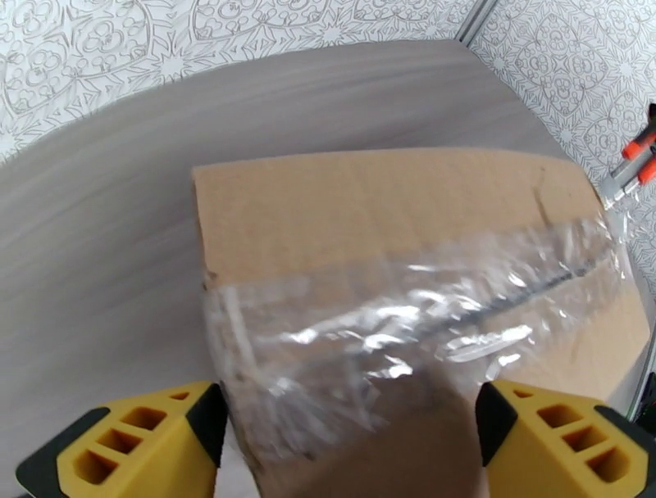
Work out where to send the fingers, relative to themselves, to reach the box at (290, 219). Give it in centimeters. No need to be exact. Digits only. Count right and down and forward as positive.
[-2, -4, 4]

